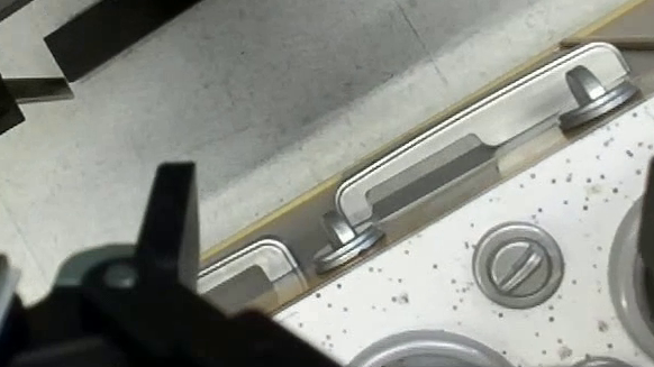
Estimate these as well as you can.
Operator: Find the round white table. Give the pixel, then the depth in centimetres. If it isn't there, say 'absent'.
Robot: absent
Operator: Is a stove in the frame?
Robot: yes
